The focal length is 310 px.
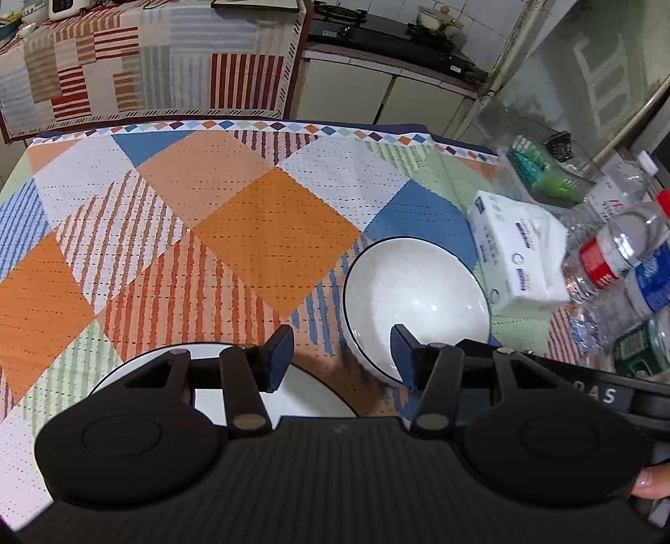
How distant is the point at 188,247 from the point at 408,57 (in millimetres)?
1125

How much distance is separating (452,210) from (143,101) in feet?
3.755

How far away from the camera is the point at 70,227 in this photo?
0.775 feet

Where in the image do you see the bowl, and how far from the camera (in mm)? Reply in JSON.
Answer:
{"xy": [415, 289], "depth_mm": 260}

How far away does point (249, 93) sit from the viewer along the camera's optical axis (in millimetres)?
993

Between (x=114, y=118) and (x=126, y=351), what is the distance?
1182 mm

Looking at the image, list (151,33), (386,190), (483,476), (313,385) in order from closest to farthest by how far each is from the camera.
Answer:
(483,476)
(313,385)
(386,190)
(151,33)

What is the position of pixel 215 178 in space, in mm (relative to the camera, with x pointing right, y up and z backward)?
(-132, 88, -311)

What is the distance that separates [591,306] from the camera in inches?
11.26

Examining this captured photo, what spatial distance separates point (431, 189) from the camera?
0.380m

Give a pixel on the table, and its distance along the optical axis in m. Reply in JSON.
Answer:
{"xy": [235, 218], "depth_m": 0.291}

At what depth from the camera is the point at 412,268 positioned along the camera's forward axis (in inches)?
10.02

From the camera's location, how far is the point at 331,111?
1.127 meters

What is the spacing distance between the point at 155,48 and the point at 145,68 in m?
0.086

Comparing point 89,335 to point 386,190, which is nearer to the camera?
point 89,335

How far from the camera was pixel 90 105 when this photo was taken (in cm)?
81.0

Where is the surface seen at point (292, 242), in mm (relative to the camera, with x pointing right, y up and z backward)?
(-42, 18, -293)

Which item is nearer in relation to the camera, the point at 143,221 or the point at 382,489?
the point at 382,489

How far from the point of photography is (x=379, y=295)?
0.254m
